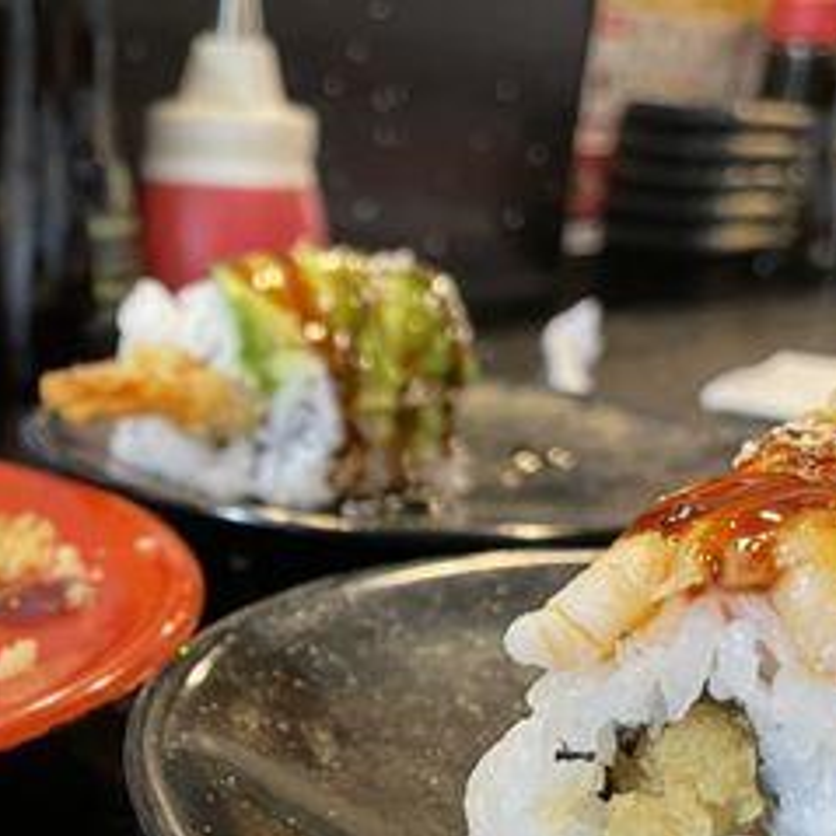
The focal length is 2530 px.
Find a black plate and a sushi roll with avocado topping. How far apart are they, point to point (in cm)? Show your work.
Black plate: at (498, 494), depth ≈ 49.6 cm
Sushi roll with avocado topping: at (285, 379), depth ≈ 48.4 cm
Difference across the image ≈ 4.7 cm
Depth difference = 49.6 - 48.4 = 1.2 cm
Distance = √(difference across the image² + depth difference²) = √(4.7² + 1.2²) = 4.9 cm
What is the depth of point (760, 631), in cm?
31.3
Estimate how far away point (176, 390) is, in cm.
47.3
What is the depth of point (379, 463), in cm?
49.1
